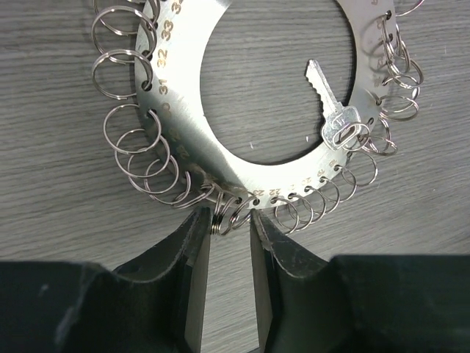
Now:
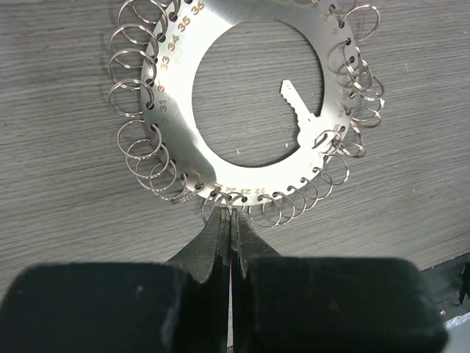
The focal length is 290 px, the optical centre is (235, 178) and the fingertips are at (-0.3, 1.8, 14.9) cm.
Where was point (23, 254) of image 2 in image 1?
out of view
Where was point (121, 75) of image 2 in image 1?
[109, 44]
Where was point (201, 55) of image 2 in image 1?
[214, 22]
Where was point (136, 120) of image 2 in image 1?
[129, 105]
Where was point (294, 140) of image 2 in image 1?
[316, 133]
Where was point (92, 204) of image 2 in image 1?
[71, 209]
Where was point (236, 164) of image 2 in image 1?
[249, 160]
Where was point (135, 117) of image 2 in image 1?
[127, 100]
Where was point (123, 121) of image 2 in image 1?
[112, 105]
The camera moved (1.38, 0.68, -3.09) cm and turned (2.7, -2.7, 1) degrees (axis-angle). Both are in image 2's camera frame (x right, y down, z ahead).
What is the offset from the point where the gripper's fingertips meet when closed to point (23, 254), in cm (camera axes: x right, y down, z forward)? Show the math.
In image 1: out of view, so can't triangulate
Depth by eye ~ 15.9 cm
Right of the camera ~ -11.9 cm
Down from the camera ~ 4.3 cm
Offset = (right, down, depth) - fingertips = (-11.9, 4.3, 15.9) - (-0.3, 1.8, 14.9) = (-11.6, 2.5, 1.0) cm
Between the fingers? no
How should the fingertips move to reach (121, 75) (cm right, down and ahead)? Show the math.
In image 1: (109, 44)
Lens distortion: small
Without the rotation = (109, 44) rotated by (-2.7, 2.7, -1) degrees = (125, 65)
Parallax in y = 65 - 75 = -10 px
Pixels from centre = 65 - 178 = -113 px
Depth = (focal length * move down - pixels from centre * move ahead) / parallax = (290 * 0.68 - (-113) * (-3.09)) / (-10) = (197.2 - 349.17) / (-10) = -151.97 / (-10) = 15.2 cm
Right of the camera = (x - centre x) * depth / focal length = (121 - 235) * 15.2 / 290 = -6.0 cm
Down from the camera = (y - centre y) * depth / focal length = (75 - 178) * 15.2 / 290 = -5.4 cm
Offset = (right, down, depth) - fingertips = (-6.0, -5.4, 15.2) - (-0.3, 1.8, 14.9) = (-5.7, -7.2, 0.3) cm
Between the fingers? no
